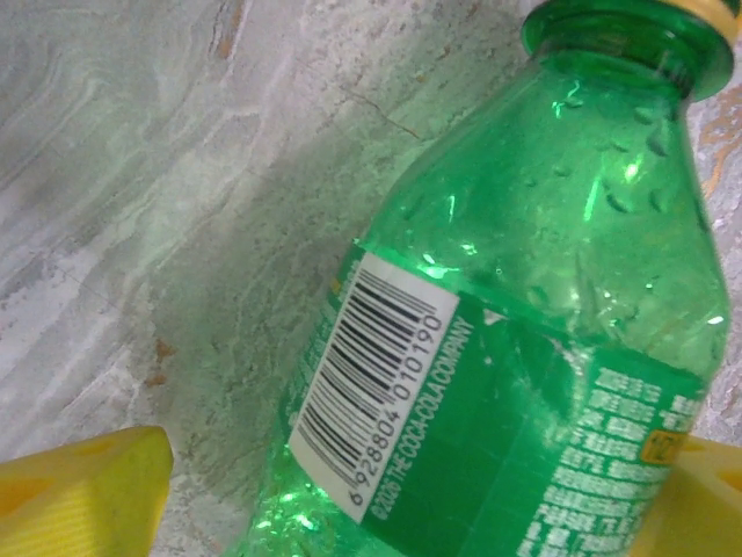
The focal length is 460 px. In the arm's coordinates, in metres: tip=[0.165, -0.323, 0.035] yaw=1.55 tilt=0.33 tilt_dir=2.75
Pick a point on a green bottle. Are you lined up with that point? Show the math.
Green bottle: at (508, 366)
Where the gripper would land: (383, 450)
Offset right in the image ≈ 0.012 m
Offset up in the image ≈ 0.028 m
Image right, in the arm's axes = (cos(yaw), sin(yaw)) = (cos(1.55), sin(1.55)) = (0.021, 1.000)
Image up, in the arm's axes = (-sin(yaw), cos(yaw)) = (-1.000, 0.021)
Move = offset right × image right + offset up × image up = 0.012 × (0.021, 1.000) + 0.028 × (-1.000, 0.021) = (-0.028, 0.013) m
Target = tip + move = (0.165, -0.323) + (-0.028, 0.013) = (0.137, -0.310) m
Distance to move = √((-0.028)² + 0.013²) = 0.031 m
Lined up (within 0.02 m)? 0.031 ≥ 0.02, so no
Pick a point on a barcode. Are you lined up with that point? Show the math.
Barcode: at (395, 316)
Where the gripper would land: (383, 450)
Offset right in the image ≈ -0.001 m
Offset up in the image ≈ 0.033 m
Image right, in the arm's axes = (cos(yaw), sin(yaw)) = (cos(1.55), sin(1.55)) = (0.021, 1.000)
Image up, in the arm's axes = (-sin(yaw), cos(yaw)) = (-1.000, 0.021)
Move = offset right × image right + offset up × image up = -0.001 × (0.021, 1.000) + 0.033 × (-1.000, 0.021) = (-0.033, 0.000) m
Target = tip + move = (0.165, -0.323) + (-0.033, 0.000) = (0.132, -0.323) m
Distance to move = √((-0.033)² + 0.000²) = 0.033 m
Lined up (within 0.02 m)? 0.033 ≥ 0.02, so no
